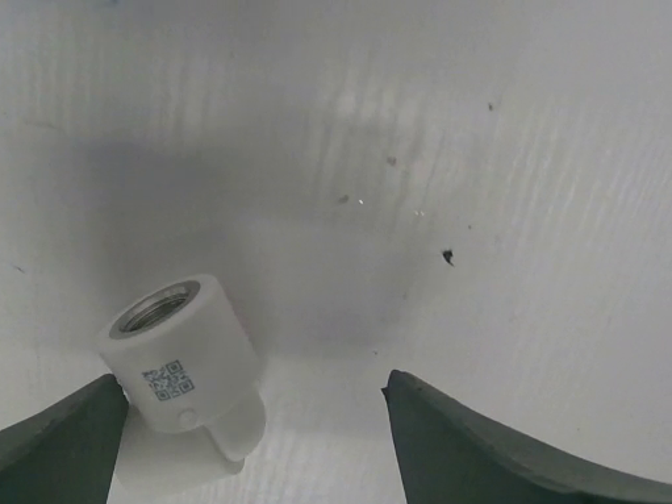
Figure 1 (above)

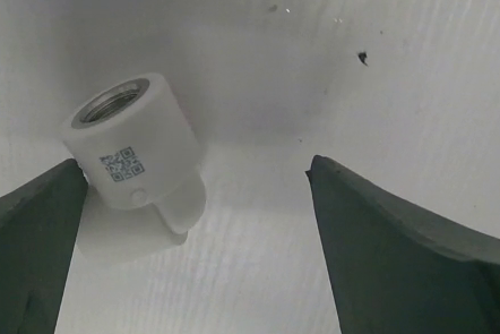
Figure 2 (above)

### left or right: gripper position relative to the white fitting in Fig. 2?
right

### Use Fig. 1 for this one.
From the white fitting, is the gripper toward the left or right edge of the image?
right

